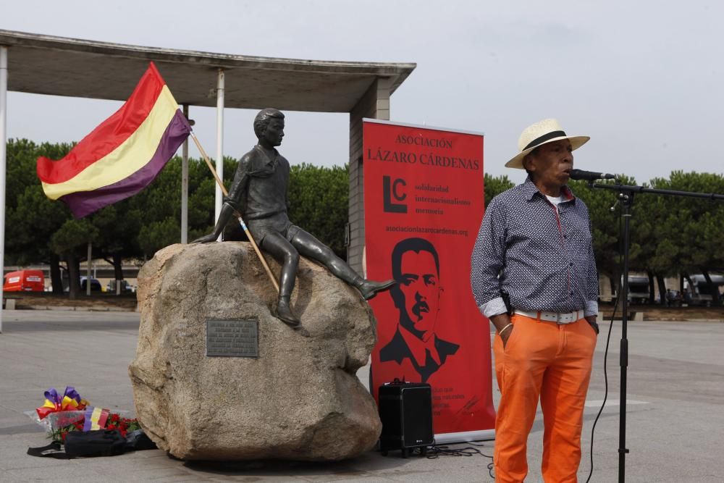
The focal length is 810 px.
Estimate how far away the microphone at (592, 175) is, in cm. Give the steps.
Edge pixels: (569, 173), (616, 177)
Physical span parallel to the image plane ≈ 25.4 cm
Span in the image = √((616 − 569)² + (177 − 173)²) = 47 px
Distance from the camera = focal length × physical span / span in the image = 810 × 25.4 / 47 = 437.7 cm
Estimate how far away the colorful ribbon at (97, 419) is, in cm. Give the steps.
Edge pixels: (84, 414), (109, 414)
Physical span parallel to the image plane ≈ 21.8 cm
Span in the image = 109 − 84 = 25 px
Distance from the camera = focal length × physical span / span in the image = 810 × 21.8 / 25 = 706.3 cm
